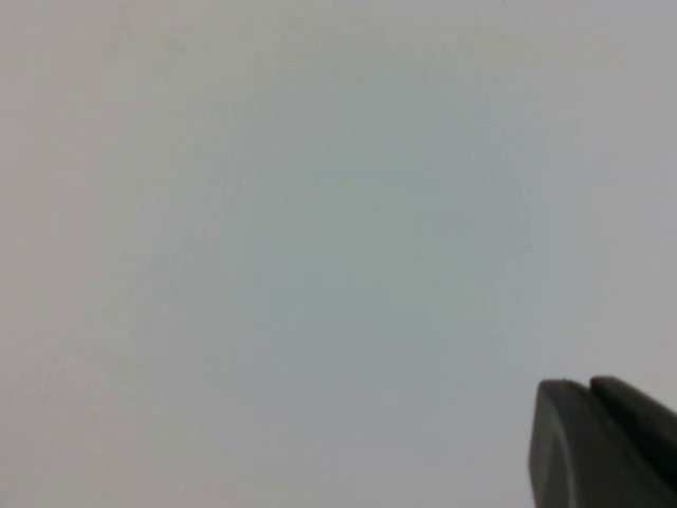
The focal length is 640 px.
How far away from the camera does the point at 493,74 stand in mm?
427

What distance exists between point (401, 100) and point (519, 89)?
7.8cm

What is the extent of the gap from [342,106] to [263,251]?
116mm

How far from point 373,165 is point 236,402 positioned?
204 millimetres

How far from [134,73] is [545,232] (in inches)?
12.02

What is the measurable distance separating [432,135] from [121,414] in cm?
31.1

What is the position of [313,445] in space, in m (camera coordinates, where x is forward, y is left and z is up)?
(0.481, 0.016, -0.137)

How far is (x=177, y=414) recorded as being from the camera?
488mm

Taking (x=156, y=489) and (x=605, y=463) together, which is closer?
(x=605, y=463)

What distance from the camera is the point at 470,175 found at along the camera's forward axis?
17.26 inches

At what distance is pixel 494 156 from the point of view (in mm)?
435

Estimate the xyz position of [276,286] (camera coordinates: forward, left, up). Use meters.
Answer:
(0.465, 0.042, -0.017)

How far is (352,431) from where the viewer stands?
0.476 meters

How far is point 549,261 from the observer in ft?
1.456

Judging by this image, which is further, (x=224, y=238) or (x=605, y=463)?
(x=224, y=238)

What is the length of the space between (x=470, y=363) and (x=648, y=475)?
38.9 cm

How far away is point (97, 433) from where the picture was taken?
49.6 centimetres

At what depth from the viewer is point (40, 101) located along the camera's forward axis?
1.509 feet

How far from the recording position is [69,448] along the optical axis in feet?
1.641

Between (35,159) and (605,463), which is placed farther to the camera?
(35,159)

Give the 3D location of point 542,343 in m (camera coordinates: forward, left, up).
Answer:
(0.452, -0.146, -0.057)
